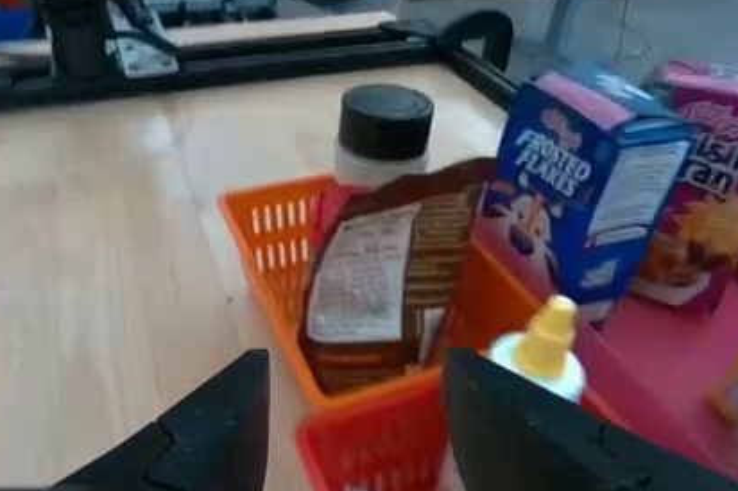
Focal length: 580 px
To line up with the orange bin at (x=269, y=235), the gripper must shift left.
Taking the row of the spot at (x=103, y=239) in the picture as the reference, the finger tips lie below it.
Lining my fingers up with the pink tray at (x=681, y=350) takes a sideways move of 194 mm to the right.
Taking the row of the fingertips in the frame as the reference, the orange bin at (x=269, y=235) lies above it.
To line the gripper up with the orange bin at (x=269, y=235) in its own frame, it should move 27 mm to the left and 43 mm down.
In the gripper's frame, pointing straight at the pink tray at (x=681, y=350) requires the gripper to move down.
